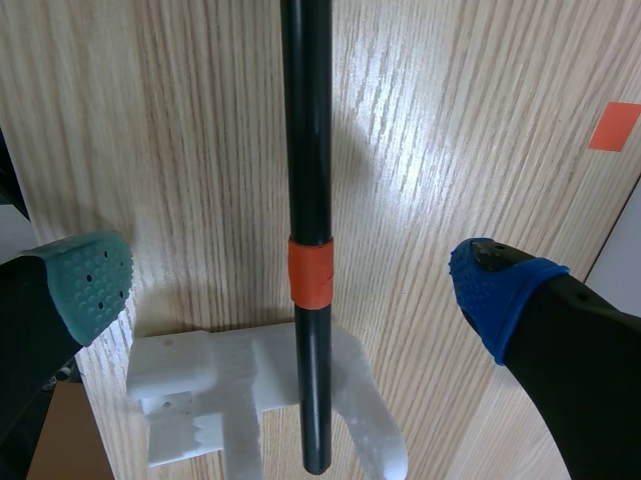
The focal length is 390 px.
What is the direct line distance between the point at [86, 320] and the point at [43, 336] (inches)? 0.5 in
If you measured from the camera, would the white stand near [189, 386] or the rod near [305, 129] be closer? The rod
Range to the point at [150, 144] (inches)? 4.2 in
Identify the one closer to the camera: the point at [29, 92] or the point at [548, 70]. The point at [29, 92]
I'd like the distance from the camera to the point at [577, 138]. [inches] 6.0 in
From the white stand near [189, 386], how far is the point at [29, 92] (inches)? 3.7 in
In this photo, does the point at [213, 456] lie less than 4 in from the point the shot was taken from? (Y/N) N
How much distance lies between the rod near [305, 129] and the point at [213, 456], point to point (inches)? 6.9 in
